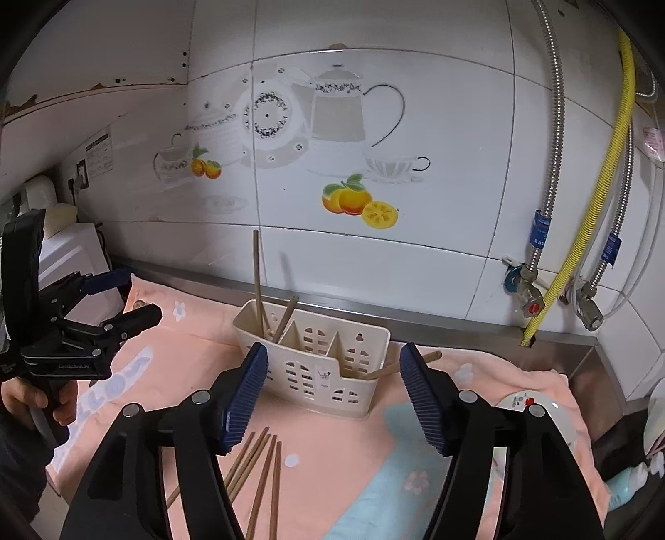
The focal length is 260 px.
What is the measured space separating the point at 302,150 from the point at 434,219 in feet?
0.617

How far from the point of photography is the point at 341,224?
33.5 centimetres

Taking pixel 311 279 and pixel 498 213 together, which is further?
pixel 311 279

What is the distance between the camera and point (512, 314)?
33.0cm

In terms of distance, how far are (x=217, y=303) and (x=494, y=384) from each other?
51.6cm

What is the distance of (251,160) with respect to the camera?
0.315m

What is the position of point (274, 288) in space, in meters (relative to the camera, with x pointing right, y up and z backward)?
(-0.096, -0.010, -0.423)

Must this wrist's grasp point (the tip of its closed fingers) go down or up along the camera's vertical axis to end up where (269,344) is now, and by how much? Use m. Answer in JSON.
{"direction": "down", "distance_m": 0.036}

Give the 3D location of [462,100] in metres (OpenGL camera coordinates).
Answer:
(0.148, 0.207, -0.206)

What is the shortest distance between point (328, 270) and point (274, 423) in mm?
246

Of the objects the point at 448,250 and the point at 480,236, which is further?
the point at 448,250

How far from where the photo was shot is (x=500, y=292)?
0.318 m

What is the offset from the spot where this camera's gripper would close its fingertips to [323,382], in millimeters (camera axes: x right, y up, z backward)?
(-11, -88, -172)

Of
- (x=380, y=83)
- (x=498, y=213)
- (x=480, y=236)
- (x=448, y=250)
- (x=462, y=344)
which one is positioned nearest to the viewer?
(x=380, y=83)

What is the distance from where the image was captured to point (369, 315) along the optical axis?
1.230 ft

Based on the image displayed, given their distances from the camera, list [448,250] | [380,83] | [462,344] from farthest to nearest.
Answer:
1. [462,344]
2. [448,250]
3. [380,83]

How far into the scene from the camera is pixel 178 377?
1.243 feet

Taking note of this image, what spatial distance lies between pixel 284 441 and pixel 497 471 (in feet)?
1.038

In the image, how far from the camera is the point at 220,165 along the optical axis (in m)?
0.329

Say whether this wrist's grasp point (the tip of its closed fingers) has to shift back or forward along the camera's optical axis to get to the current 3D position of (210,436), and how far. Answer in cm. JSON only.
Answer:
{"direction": "back", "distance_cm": 6.7}

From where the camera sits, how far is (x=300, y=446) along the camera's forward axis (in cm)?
30.3

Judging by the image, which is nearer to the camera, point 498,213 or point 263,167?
point 498,213

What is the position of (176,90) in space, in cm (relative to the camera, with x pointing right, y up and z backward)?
(-25.2, 31.2, -26.7)

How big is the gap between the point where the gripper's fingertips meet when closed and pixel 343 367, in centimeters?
25.0

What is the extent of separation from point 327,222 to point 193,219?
24.9cm

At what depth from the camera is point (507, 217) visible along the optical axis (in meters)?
0.263

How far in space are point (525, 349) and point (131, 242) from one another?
2.817 ft
